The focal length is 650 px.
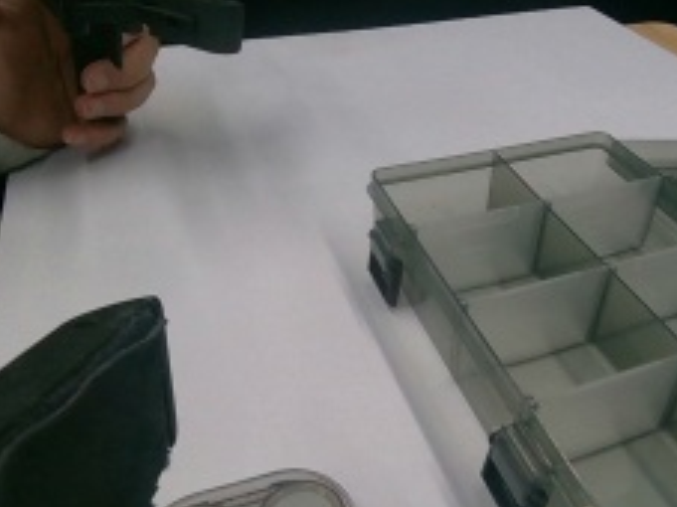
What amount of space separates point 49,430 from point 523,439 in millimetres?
151

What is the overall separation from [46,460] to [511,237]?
9.46 inches

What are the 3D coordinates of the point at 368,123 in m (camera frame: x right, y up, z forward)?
(0.021, 0.085, 0.430)

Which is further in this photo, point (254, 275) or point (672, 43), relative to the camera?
point (672, 43)

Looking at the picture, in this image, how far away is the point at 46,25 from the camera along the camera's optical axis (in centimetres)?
36.9

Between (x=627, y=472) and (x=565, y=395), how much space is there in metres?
0.04

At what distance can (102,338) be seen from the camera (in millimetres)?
78

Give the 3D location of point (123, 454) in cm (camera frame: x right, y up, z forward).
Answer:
(-2.5, -2.3, 7.8)

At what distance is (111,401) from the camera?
0.08 m

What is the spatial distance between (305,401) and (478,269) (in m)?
0.10

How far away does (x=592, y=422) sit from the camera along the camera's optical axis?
0.663ft

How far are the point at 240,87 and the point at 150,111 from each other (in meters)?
0.07

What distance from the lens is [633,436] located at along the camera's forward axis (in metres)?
0.22

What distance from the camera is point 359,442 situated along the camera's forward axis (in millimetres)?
231

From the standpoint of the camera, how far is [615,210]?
28.8 cm

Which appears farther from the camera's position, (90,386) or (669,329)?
(669,329)

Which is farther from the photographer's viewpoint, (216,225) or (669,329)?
(216,225)

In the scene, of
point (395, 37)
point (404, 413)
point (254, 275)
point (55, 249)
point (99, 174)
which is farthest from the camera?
point (395, 37)

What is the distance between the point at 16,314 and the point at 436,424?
18.7cm

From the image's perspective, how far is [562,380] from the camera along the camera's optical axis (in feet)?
0.81

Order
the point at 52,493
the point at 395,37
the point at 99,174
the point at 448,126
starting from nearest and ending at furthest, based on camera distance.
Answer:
the point at 52,493, the point at 99,174, the point at 448,126, the point at 395,37

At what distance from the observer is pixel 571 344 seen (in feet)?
0.84

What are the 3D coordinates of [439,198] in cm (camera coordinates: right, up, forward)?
(5.0, 2.7, 31.2)
